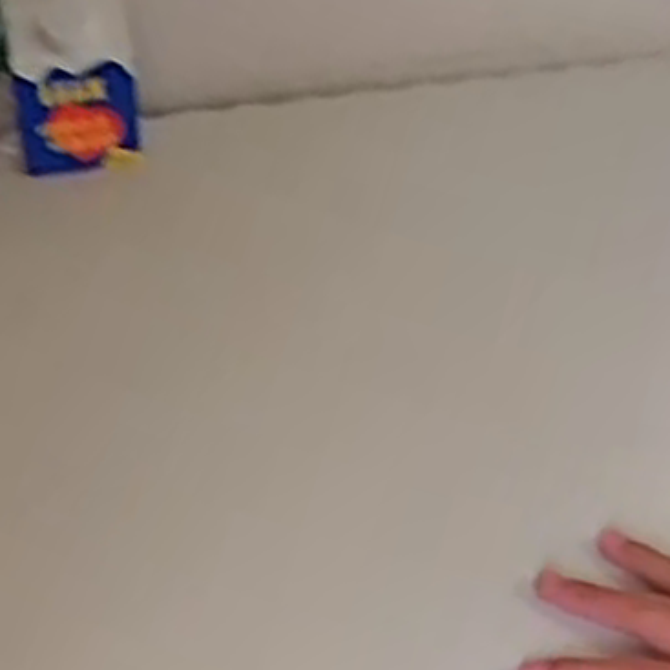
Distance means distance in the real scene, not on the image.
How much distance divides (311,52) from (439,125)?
11.5 cm

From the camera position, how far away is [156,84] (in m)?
0.957

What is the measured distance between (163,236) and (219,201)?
0.142 ft

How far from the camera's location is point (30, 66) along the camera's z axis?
835mm

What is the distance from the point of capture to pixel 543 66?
1.003m

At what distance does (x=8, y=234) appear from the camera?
899 millimetres

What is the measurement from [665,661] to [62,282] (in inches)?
20.16

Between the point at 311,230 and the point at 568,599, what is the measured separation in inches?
16.33

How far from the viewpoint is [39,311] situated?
92.7cm

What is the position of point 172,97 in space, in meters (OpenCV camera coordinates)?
(-0.110, -0.160, 0.971)

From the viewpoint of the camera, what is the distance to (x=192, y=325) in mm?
951

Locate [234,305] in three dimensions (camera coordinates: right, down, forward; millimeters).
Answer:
(-67, -19, 956)

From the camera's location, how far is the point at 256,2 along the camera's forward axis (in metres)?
0.874

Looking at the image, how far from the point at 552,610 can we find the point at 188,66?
490mm

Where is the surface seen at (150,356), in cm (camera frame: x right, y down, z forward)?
(-12.3, 1.5, 94.7)

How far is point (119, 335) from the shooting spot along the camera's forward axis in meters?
0.939

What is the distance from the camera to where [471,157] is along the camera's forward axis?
0.984m

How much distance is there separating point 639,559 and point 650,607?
3.7cm
